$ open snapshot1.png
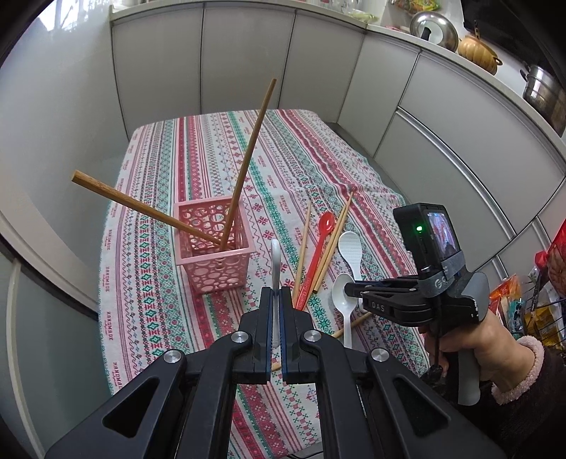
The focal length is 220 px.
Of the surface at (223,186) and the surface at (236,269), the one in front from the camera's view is the surface at (236,269).
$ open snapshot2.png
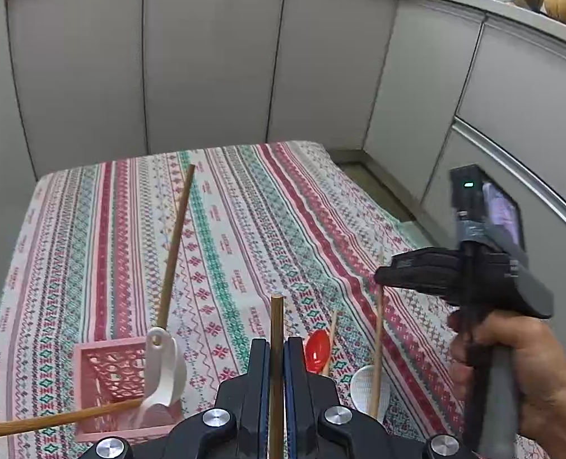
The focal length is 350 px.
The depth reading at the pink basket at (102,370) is 23.7 cm.
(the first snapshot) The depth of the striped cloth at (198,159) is 43.4 cm.
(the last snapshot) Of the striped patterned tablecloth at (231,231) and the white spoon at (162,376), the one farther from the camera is the striped patterned tablecloth.
